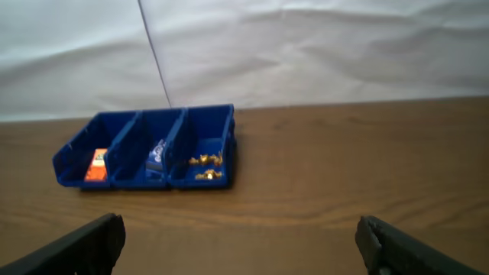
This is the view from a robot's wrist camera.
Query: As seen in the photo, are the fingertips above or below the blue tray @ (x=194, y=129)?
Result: Below.
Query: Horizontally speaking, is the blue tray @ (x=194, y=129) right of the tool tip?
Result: No.
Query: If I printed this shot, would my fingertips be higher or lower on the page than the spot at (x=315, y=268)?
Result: Higher.
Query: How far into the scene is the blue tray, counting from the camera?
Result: 51.2 centimetres.
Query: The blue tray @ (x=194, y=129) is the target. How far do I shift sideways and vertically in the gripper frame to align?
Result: 10.7 centimetres left, 15.0 centimetres down.
